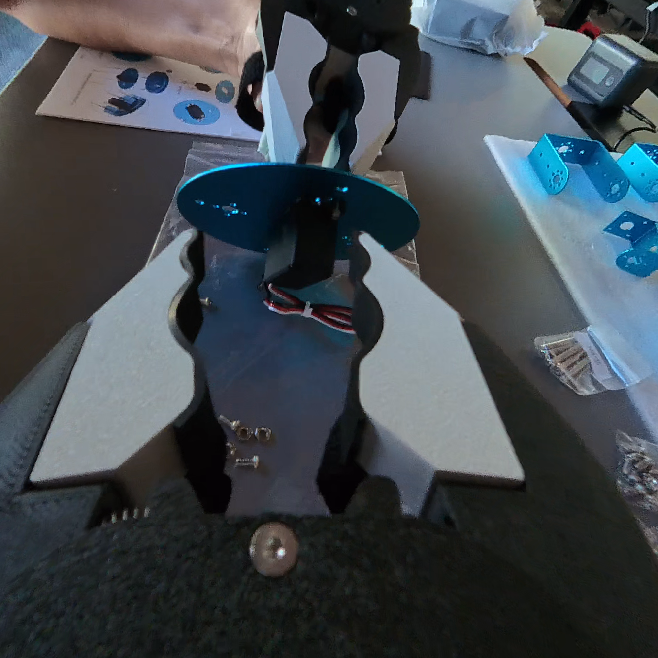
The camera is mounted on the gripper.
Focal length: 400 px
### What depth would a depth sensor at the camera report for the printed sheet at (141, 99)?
30.7 cm

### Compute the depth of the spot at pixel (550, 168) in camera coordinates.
36.1 cm

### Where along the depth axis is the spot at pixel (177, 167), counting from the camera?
27.6 cm

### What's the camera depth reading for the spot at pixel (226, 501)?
17.7 cm

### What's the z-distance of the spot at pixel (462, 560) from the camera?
5.5 cm

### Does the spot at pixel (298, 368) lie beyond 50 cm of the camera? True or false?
False

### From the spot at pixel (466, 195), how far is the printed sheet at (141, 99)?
29.4 cm

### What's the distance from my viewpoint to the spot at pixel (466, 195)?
34.2 cm

